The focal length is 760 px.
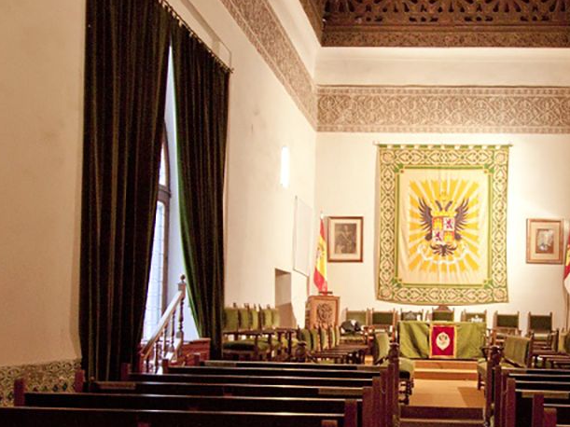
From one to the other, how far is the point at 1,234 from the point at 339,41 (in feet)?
33.0

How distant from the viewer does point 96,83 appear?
5323 millimetres

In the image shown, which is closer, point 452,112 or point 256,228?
point 256,228

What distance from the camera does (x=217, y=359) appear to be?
24.3 feet

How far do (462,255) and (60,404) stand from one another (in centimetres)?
1054

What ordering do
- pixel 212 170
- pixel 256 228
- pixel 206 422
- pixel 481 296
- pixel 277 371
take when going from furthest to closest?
pixel 481 296 > pixel 256 228 > pixel 212 170 > pixel 277 371 > pixel 206 422

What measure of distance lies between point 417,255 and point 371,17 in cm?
418

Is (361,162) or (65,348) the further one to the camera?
(361,162)

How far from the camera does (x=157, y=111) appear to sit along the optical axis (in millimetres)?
6250

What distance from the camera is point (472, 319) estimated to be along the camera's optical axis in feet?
41.6

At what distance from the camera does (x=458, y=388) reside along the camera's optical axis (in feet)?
30.8

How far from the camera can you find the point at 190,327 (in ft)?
25.8

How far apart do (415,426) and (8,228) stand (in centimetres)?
404

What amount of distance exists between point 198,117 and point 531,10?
25.6ft

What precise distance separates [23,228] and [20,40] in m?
1.02

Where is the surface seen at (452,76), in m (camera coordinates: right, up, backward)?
(2.98, 2.38, -13.35)

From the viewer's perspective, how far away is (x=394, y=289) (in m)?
13.2

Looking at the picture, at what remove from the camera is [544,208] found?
42.1 feet

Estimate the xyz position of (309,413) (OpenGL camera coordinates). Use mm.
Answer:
(94, -741, -2772)

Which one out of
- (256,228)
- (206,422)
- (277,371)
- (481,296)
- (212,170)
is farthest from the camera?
(481,296)

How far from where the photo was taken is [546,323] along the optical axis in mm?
12013

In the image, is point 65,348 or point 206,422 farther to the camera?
point 65,348

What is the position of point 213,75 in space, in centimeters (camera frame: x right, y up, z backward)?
(-67, 135, -797)
